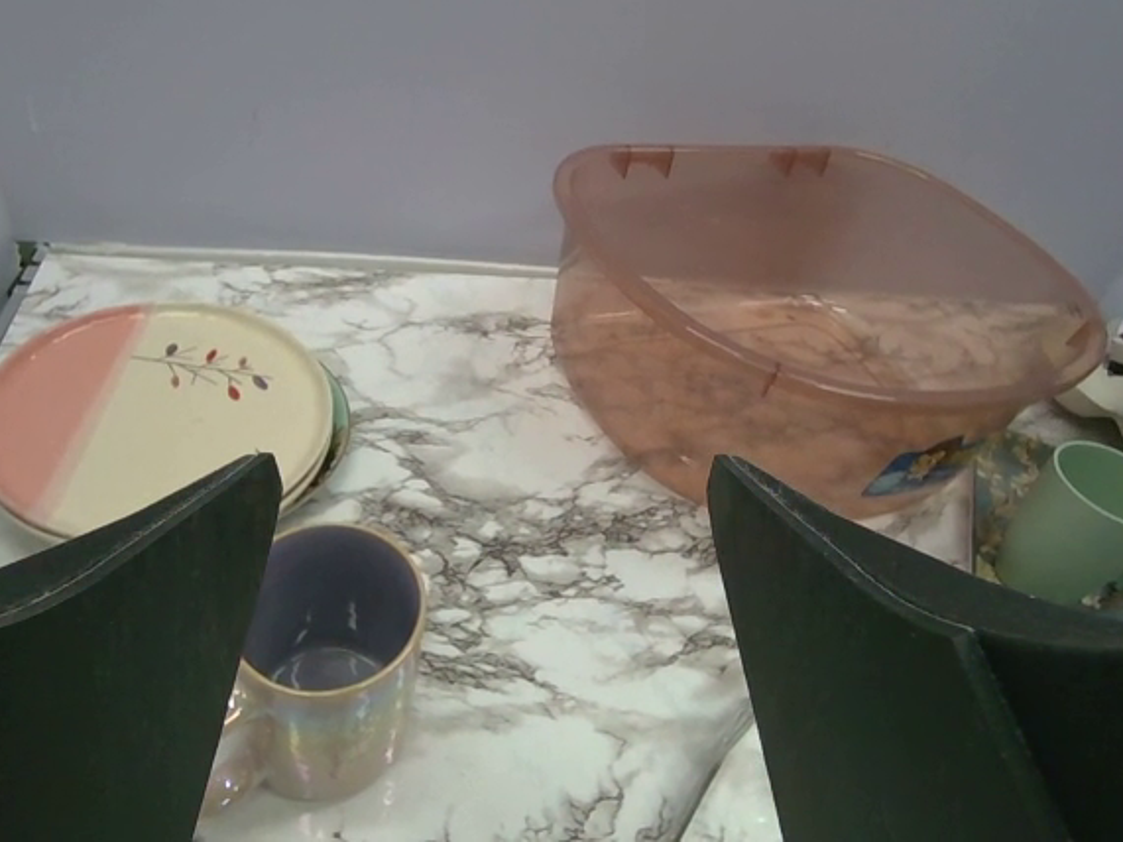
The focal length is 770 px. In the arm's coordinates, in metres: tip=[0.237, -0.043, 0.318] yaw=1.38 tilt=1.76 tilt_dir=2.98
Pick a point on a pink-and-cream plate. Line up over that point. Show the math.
Pink-and-cream plate: pixel (122, 404)
Where the gripper would land: below the image
Gap right in the image ≈ -0.212 m
Gap up in the image ≈ 0.269 m
Image right, in the arm's axes = (cos(yaw), sin(yaw)) = (cos(1.38), sin(1.38)) = (0.190, 0.982)
Image up, in the arm's axes = (-sin(yaw), cos(yaw)) = (-0.982, 0.190)
Move = gap right × image right + gap up × image up = -0.212 × (0.190, 0.982) + 0.269 × (-0.982, 0.190) = (-0.304, -0.157) m
New position = tip + move = (0.237, -0.043) + (-0.304, -0.157) = (-0.067, -0.200) m
Length of the move = √((-0.304)² + (-0.157)²) = 0.342 m
Lined up before moving (within 0.02 m)? 0.342 ≥ 0.02, so no
